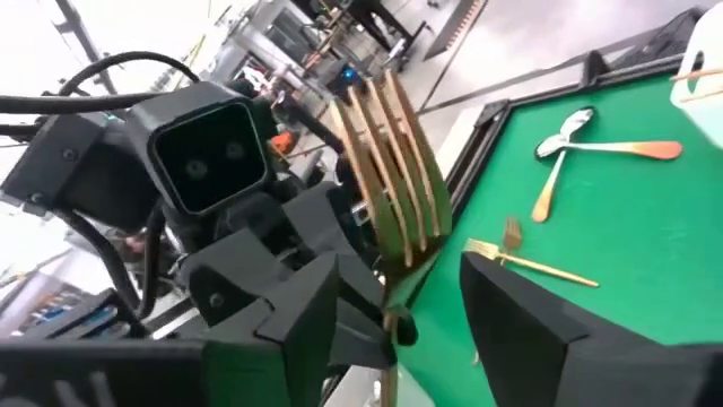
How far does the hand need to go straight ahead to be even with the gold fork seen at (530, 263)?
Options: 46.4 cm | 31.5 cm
31.5 cm

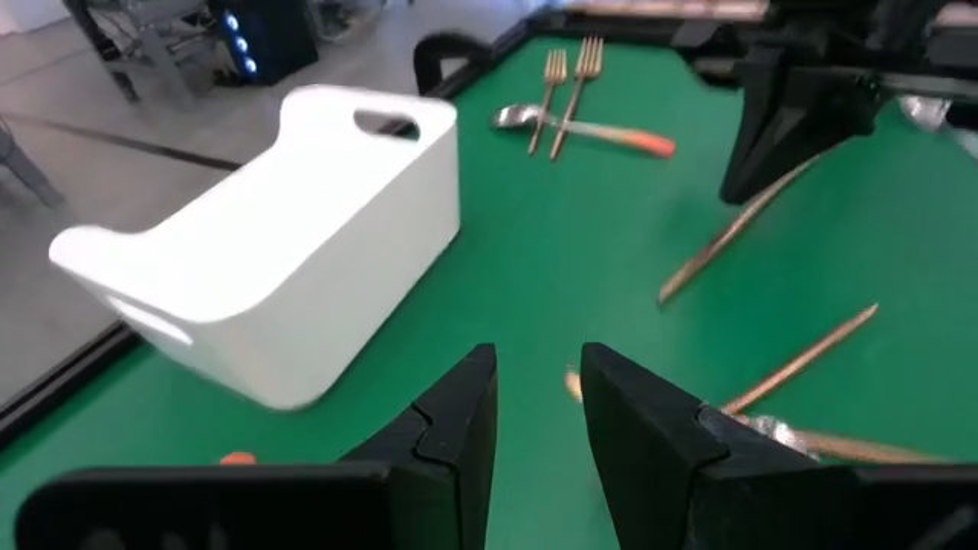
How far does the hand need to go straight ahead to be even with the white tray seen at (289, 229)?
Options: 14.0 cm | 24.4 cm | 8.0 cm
24.4 cm

